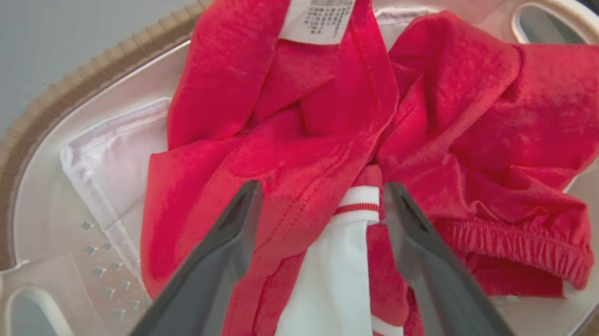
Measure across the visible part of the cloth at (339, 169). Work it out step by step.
Real size ≈ 21.5 cm
Opposite edges: (161, 153), (562, 190)
Apparent size = √((562 − 161)² + (190 − 153)²) = 403 px
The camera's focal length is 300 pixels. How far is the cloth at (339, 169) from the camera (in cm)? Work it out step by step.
Distance = focal length × real size / apparent size = 300 × 21.5 / 403 = 16.0 cm
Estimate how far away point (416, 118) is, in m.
0.167
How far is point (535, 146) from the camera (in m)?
0.156
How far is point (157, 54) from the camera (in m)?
0.135
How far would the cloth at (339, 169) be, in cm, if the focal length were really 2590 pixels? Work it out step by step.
Distance = focal length × real size / apparent size = 2590 × 21.5 / 403 = 138.2 cm
